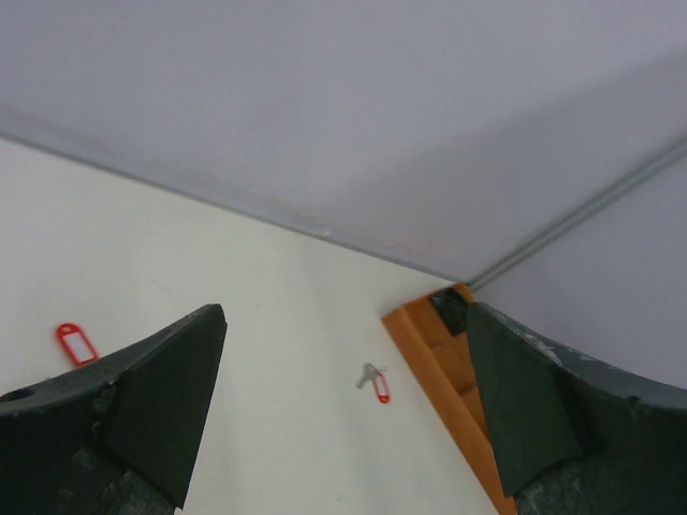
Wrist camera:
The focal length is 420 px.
* **the point at 512,27 observed depth:** 51.1 cm
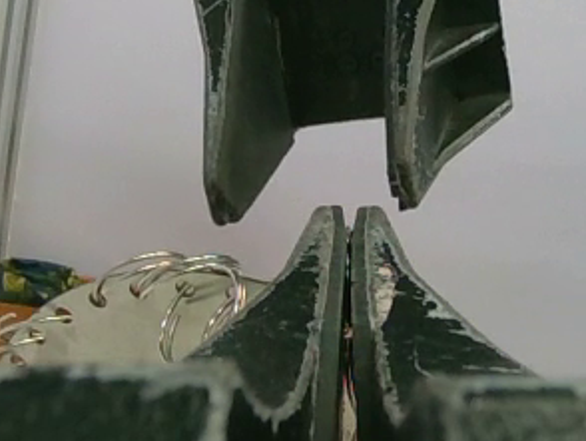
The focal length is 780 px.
* **the point at 403,186 observed depth:** 16.7 cm
